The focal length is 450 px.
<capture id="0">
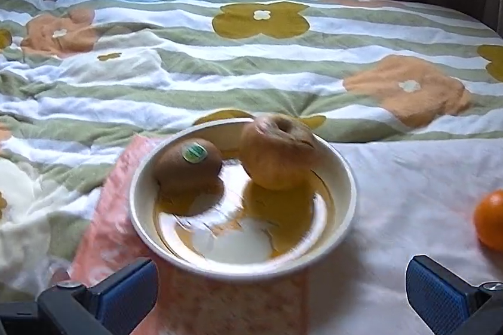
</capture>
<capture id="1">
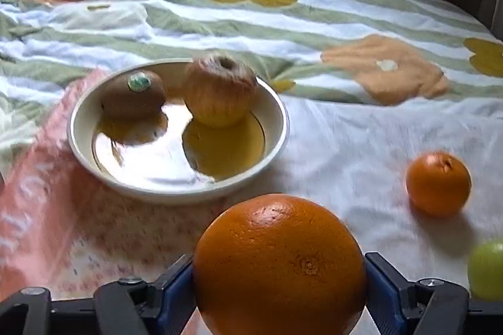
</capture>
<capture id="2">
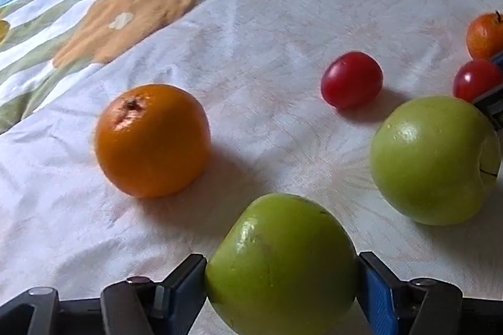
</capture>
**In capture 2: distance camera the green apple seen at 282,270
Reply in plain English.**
0.120 meters from the camera.

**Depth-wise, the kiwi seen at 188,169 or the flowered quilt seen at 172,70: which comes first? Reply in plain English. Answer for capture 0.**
That would be the kiwi.

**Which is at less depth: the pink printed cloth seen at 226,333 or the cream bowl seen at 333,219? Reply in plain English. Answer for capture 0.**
The pink printed cloth is closer.

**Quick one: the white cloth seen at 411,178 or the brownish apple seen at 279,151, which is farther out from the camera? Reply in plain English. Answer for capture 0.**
That would be the white cloth.

